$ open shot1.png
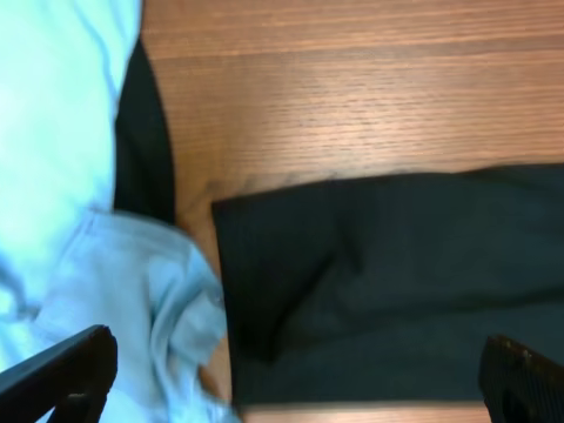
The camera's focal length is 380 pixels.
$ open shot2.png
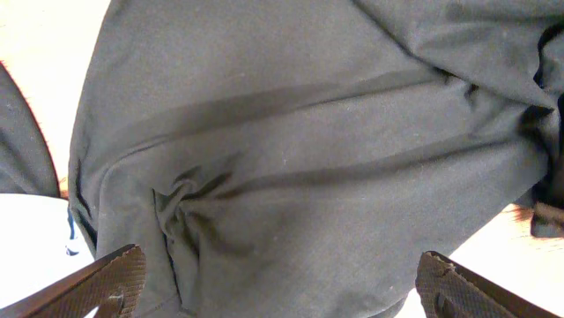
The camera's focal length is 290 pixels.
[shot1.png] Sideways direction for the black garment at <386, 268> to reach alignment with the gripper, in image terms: left.
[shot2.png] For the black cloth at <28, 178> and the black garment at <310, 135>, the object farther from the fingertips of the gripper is the black cloth.
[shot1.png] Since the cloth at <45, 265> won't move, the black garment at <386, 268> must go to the left in the image to meet it.
